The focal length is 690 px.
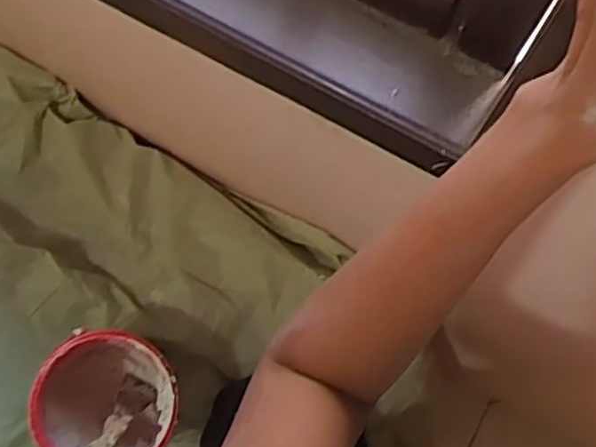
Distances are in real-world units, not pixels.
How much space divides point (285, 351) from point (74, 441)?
569 mm

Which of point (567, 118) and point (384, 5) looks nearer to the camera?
point (567, 118)

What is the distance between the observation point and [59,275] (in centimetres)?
91.7

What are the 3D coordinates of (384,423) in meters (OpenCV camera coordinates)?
(0.121, 0.281, 0.968)

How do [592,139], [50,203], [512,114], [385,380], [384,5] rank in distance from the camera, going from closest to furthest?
[592,139] < [512,114] < [385,380] < [384,5] < [50,203]

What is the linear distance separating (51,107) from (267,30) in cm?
51.2

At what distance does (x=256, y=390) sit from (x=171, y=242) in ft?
1.95

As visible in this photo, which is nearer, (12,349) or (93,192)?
(12,349)

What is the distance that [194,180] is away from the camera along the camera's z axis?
3.195 ft

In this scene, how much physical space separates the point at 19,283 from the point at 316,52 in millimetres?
524

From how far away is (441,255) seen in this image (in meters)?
0.33

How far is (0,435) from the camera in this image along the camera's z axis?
2.837 feet

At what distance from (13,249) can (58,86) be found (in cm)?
27.9

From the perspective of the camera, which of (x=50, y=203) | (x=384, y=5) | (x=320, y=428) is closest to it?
(x=320, y=428)

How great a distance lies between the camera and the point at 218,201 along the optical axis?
3.129 ft

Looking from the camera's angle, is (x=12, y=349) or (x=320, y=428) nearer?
(x=320, y=428)

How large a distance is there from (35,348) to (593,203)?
715 millimetres

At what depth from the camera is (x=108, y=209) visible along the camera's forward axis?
38.91 inches

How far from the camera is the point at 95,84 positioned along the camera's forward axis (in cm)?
100.5

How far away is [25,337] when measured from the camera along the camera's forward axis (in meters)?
0.90

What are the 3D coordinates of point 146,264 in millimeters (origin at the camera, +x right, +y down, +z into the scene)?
(-215, 58, 970)

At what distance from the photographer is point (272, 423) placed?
0.35 meters

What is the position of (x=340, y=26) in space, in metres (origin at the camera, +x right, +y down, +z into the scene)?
(0.037, -0.173, 0.609)
